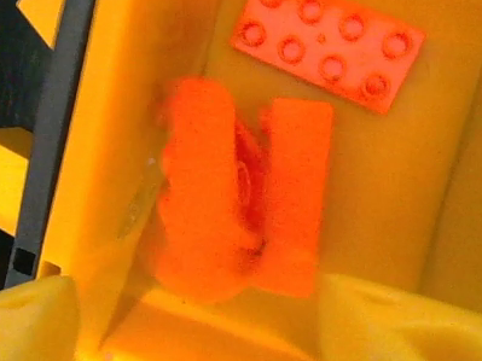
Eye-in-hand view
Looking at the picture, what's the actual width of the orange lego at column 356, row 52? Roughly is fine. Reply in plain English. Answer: Looks like 31 millimetres.
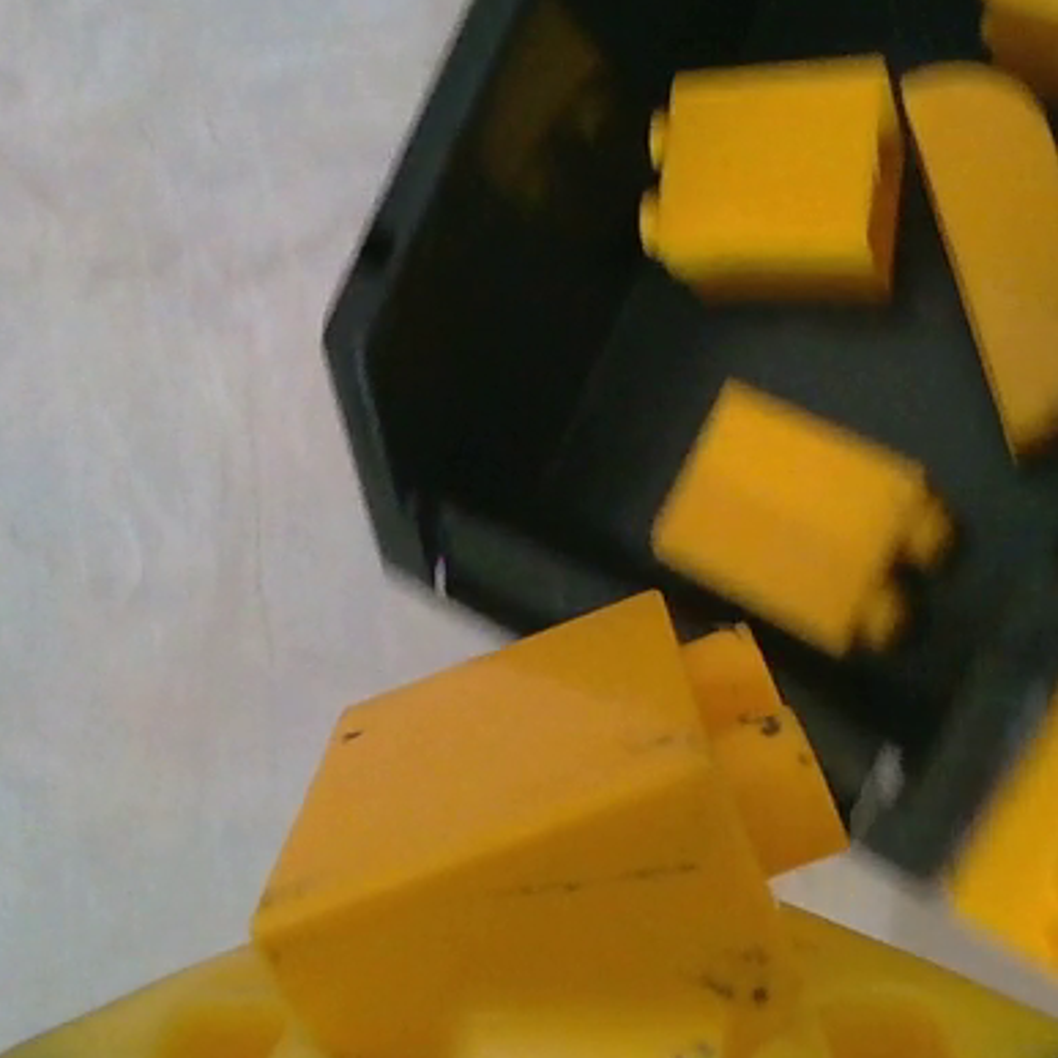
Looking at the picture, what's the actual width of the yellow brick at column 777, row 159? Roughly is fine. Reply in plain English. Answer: Looks like 42 millimetres.
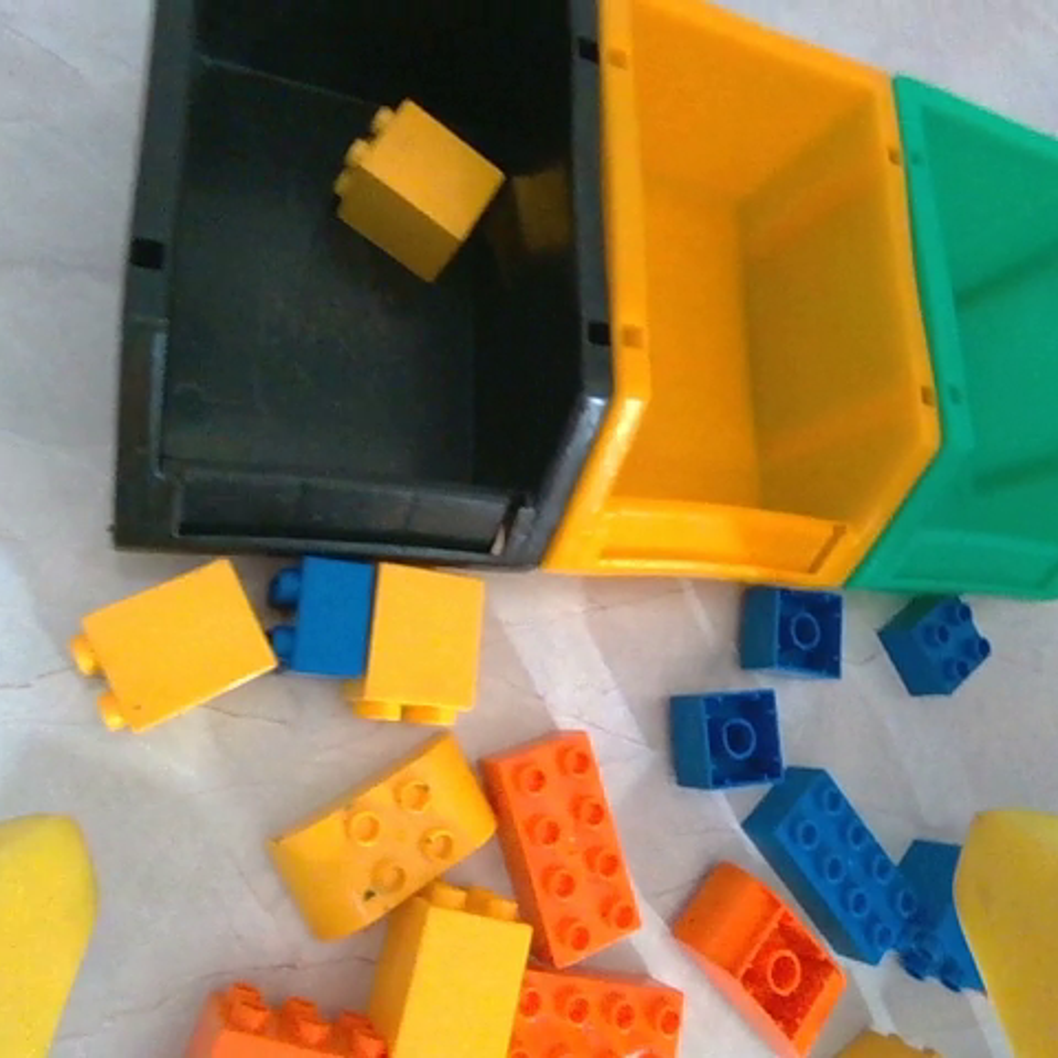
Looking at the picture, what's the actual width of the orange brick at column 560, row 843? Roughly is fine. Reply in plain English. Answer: Looks like 35 millimetres.
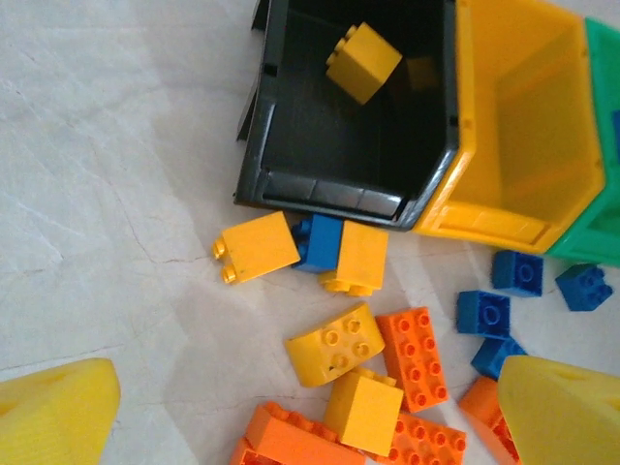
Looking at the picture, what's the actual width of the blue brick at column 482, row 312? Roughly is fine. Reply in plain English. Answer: Looks like 37 millimetres.
